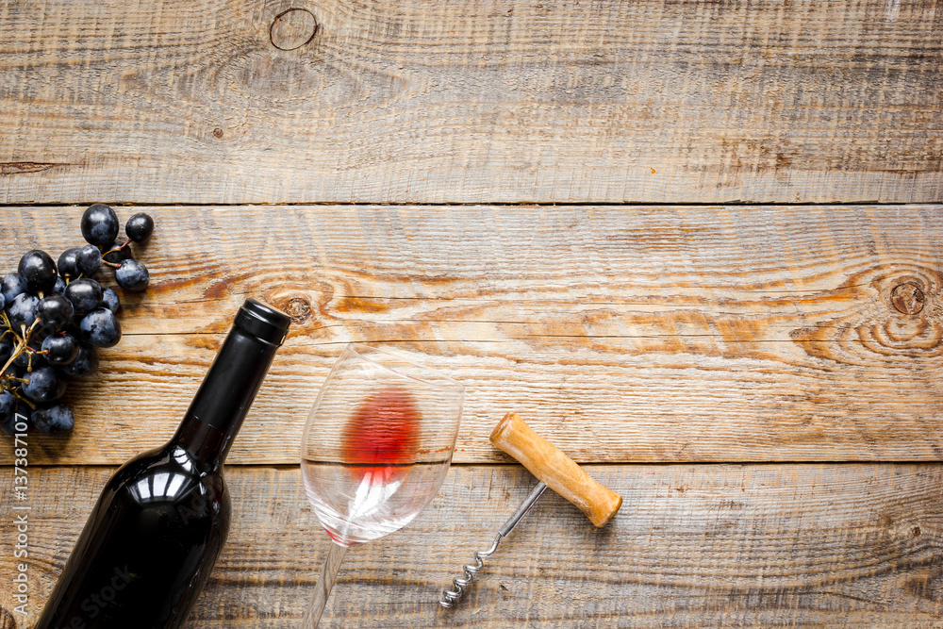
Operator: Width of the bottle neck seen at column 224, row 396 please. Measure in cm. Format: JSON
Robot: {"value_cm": 2.7}
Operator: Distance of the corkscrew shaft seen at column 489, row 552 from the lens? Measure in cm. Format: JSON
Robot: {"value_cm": 49.6}
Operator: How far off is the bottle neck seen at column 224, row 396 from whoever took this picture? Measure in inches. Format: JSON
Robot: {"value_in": 15.8}
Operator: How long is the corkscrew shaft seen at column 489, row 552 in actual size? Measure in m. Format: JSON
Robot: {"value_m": 0.099}
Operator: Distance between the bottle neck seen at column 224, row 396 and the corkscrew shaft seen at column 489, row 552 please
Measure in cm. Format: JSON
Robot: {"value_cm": 19.7}
